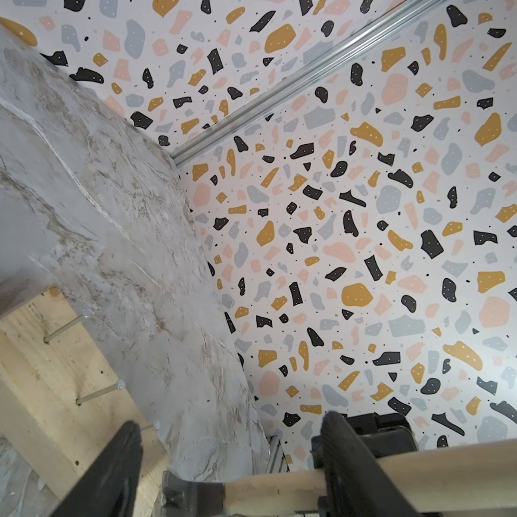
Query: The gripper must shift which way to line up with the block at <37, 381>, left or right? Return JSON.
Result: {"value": "left"}
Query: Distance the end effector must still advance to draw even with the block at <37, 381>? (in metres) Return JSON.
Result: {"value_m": 0.090}
